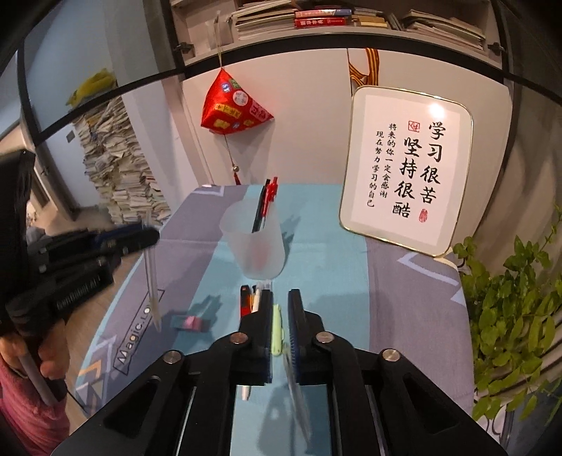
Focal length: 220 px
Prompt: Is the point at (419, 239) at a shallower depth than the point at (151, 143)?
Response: Yes

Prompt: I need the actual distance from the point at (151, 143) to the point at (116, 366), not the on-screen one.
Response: About 737 millimeters

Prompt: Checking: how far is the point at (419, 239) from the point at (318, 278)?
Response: About 171 millimeters

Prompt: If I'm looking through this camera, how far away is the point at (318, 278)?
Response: About 297 millimeters

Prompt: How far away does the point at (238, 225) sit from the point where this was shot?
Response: About 290 millimeters

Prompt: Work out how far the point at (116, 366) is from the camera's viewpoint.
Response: About 219 millimeters

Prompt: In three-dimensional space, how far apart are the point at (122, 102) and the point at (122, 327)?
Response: About 926 millimeters

